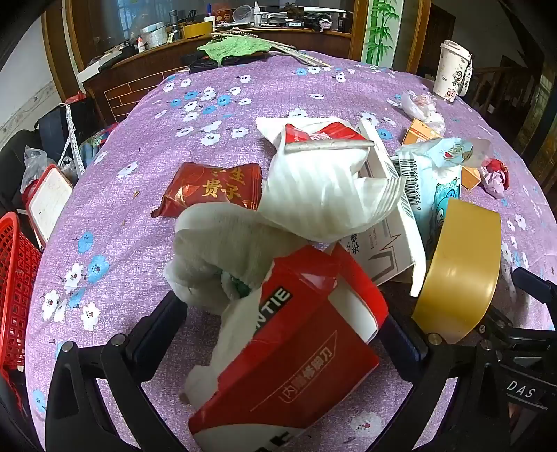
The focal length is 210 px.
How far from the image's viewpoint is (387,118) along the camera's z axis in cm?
23.5

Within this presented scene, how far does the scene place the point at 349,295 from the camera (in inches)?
2.77

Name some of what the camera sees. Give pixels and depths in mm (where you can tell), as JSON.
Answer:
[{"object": "red snack wrapper", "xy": [212, 189], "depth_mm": 122}, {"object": "yellow lid", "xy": [459, 271]}, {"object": "white striped bag", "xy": [323, 187], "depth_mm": 84}, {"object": "red basket", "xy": [17, 288]}, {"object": "blue cartoon tissue pack", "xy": [438, 181], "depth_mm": 94}, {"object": "crumpled grey-white tissue", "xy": [222, 250], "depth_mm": 75}]

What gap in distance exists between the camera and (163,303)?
0.089 meters

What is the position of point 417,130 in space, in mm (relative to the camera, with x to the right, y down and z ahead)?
(160, -115, 185)

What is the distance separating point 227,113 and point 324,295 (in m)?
0.238

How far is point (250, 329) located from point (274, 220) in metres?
0.042

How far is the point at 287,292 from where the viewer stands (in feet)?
0.219

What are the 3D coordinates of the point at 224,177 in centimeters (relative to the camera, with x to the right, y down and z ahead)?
(-3.2, -3.3, 12.6)

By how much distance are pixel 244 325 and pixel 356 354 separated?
3.9 centimetres

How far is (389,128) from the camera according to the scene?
220 mm

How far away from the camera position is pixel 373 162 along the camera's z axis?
0.327 feet

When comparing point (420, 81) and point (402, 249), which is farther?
point (420, 81)

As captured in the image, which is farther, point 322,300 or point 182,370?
point 182,370

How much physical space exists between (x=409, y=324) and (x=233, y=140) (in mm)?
199

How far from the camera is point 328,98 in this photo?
0.254 m

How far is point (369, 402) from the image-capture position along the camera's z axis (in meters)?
0.079
